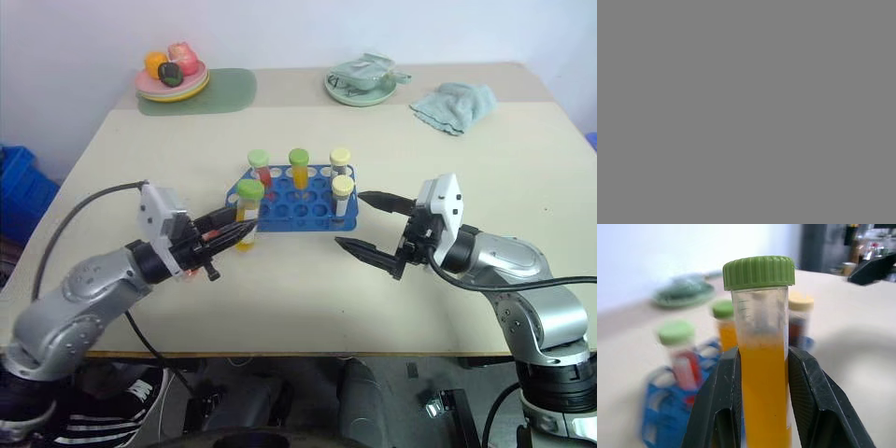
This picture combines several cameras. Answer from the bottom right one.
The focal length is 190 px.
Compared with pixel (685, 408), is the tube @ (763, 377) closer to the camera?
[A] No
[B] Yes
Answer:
B
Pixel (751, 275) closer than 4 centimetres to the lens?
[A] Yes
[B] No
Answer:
B
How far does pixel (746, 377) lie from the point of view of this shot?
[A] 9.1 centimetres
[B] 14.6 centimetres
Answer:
A
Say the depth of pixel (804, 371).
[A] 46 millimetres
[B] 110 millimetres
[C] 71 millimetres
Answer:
C
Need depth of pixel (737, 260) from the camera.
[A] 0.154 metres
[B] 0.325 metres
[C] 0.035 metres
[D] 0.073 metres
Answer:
D
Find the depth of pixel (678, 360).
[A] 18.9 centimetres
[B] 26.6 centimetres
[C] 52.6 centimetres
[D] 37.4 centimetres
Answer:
A
